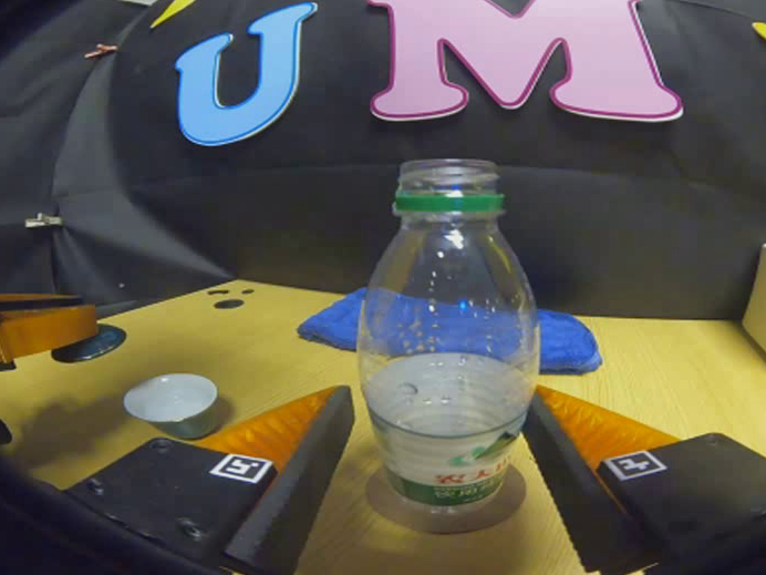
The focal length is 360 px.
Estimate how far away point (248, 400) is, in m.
0.320
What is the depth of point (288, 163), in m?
0.591
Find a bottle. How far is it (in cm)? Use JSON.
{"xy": [448, 320], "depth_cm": 11.5}
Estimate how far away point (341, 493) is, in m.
0.200
